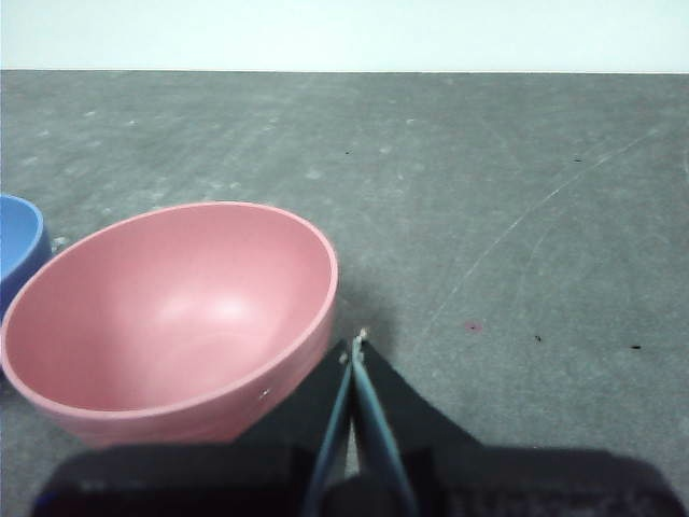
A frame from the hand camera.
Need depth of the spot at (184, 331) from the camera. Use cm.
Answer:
approximately 27.6 cm
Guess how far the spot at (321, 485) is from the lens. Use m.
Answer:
approximately 0.081 m
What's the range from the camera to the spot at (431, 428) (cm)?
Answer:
approximately 8.5 cm
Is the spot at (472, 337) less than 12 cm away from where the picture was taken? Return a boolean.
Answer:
false
